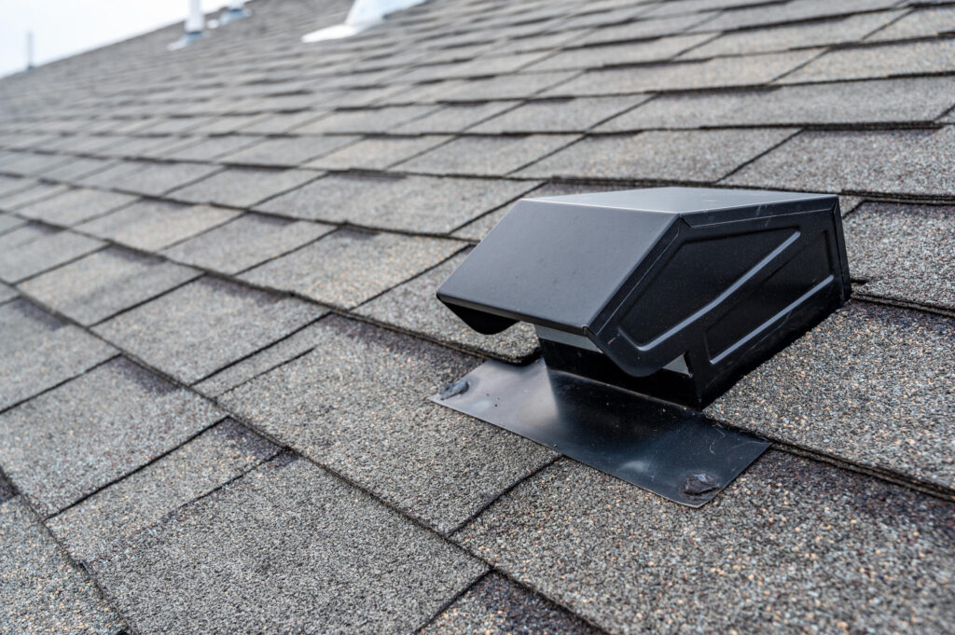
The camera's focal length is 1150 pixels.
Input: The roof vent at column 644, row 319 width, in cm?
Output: Measured across, the roof vent at column 644, row 319 comes to 25.7 cm.
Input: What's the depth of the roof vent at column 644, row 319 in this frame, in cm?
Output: The range from the camera to the roof vent at column 644, row 319 is 85.4 cm.
